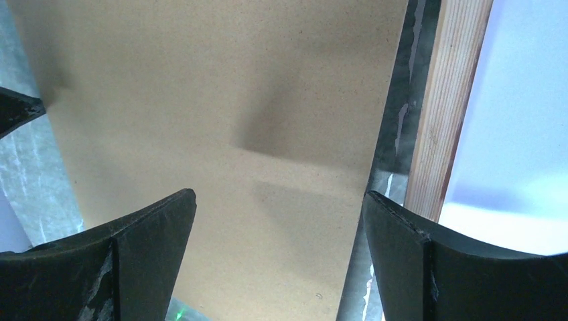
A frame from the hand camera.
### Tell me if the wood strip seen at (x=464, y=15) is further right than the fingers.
yes

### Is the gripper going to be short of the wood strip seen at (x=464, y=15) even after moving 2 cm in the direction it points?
yes

